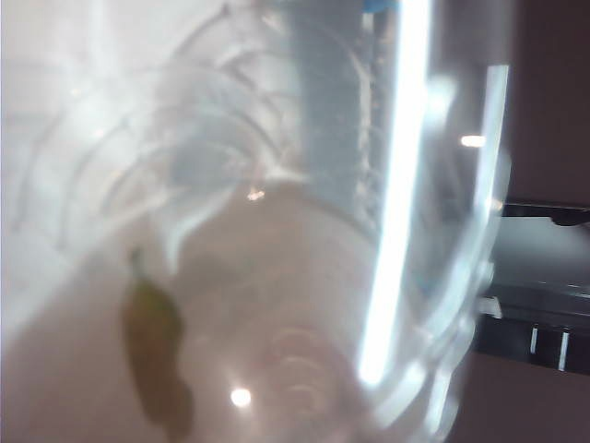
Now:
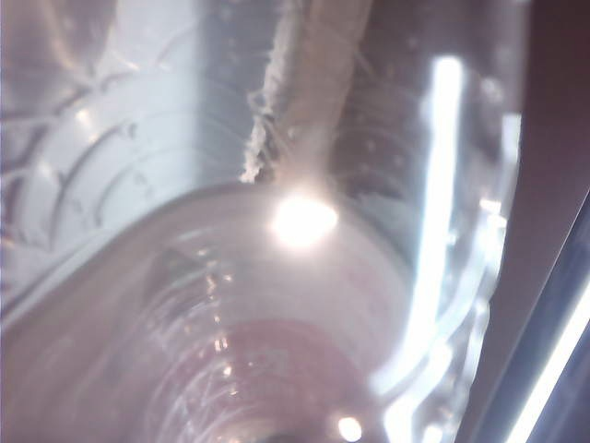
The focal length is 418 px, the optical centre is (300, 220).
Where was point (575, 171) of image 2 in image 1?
out of view
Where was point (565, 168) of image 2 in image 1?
out of view
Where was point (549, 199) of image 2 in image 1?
out of view
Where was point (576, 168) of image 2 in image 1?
out of view
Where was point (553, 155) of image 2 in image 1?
out of view
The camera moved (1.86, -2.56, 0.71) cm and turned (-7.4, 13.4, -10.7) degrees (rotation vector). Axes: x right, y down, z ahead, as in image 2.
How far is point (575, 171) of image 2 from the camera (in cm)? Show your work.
Match in image 1: out of view, so can't triangulate
Estimated depth ~ 47.6 cm
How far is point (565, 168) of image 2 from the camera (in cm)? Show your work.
Match in image 1: out of view, so can't triangulate
Estimated depth ~ 47.9 cm
